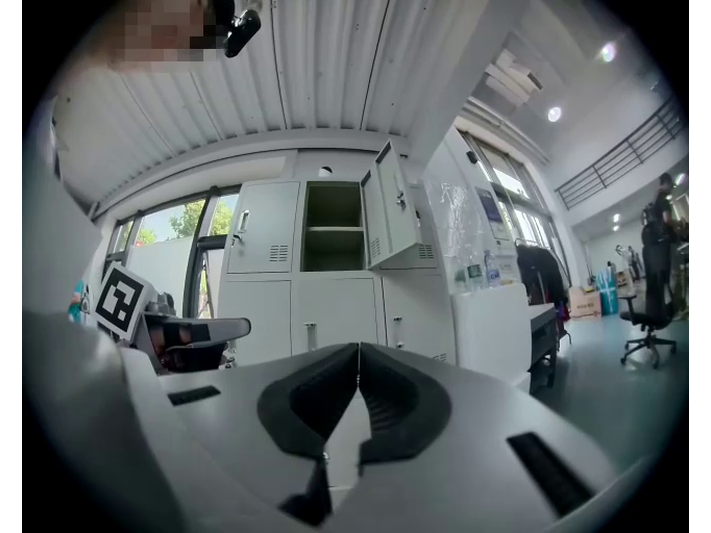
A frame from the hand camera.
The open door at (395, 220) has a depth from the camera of 451 mm.
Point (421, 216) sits 677 mm from the camera.
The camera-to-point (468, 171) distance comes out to 1568 mm.
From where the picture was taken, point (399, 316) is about 537 mm away.
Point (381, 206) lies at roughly 529 mm from the camera.
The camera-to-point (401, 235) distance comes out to 420 mm.
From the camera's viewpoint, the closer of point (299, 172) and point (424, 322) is point (424, 322).
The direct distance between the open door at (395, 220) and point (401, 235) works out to 62 mm.
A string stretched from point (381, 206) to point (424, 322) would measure 451 mm.
